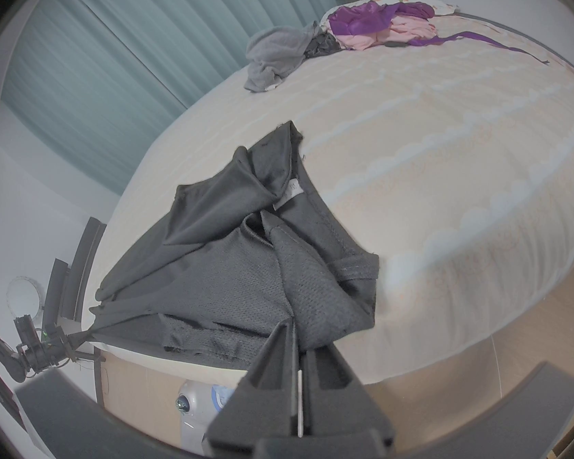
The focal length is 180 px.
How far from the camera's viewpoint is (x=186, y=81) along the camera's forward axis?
3.588 ft

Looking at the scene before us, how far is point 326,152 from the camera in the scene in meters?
0.165

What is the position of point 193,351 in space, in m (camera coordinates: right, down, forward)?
(-0.088, 0.113, 0.134)

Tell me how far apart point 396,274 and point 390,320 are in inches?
1.08

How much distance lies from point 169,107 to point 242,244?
1.879m

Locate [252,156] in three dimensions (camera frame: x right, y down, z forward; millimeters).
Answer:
(-41, -86, 199)

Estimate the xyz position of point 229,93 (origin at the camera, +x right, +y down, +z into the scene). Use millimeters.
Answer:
(-217, -498, 538)

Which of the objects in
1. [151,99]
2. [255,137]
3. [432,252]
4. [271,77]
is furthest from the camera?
[151,99]

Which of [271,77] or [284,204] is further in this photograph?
[271,77]

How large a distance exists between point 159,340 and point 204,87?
5.792 feet

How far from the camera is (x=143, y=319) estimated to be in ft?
0.613

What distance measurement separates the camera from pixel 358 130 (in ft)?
0.518

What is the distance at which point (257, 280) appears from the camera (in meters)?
0.126

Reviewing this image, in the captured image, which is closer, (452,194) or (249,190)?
(452,194)

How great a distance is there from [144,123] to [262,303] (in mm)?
2117

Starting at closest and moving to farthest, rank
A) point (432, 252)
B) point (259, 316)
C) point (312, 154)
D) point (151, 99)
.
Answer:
point (432, 252) → point (259, 316) → point (312, 154) → point (151, 99)

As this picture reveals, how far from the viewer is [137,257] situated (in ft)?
0.872

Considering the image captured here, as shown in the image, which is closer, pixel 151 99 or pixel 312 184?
pixel 312 184

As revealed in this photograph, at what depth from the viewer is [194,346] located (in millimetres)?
131

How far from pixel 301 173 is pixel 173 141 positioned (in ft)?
2.372

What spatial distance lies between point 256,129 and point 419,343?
31.7 centimetres

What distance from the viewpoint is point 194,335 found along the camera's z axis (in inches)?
5.34

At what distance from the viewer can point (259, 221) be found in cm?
15.1
